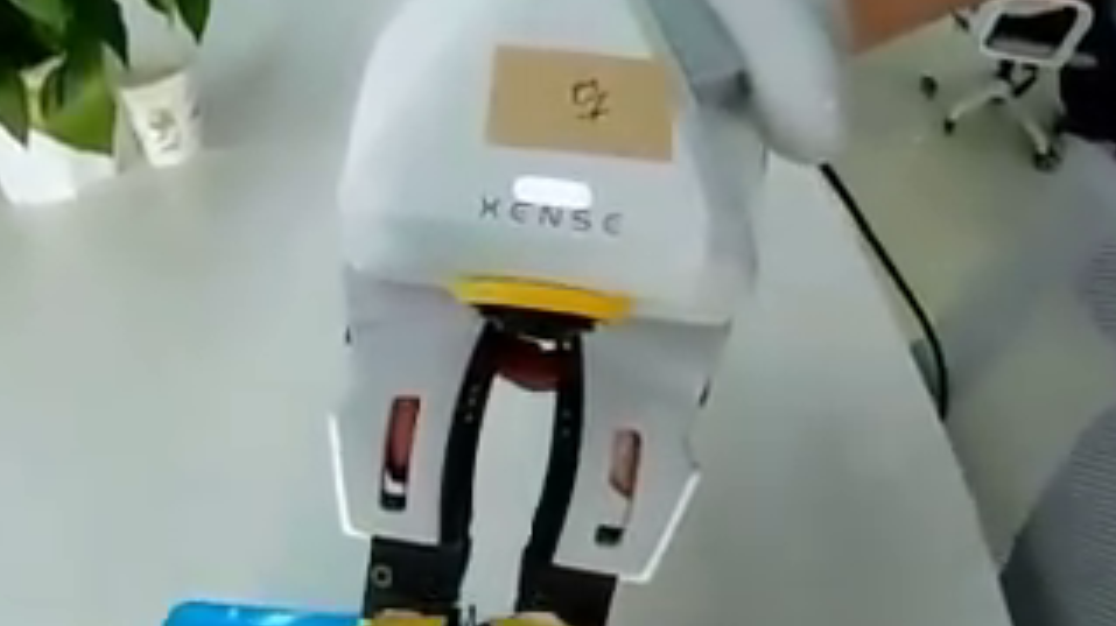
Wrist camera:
Operator: If the picture stays fixed, which way must the frame move to put the potted plant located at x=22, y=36 in the centre, right or left?
A: left B: right
Robot: A
Operator: Where should a robot be, left or right of the potted plant, to push it away from the side edge of the picture it's nearest?
A: left B: right
Robot: A
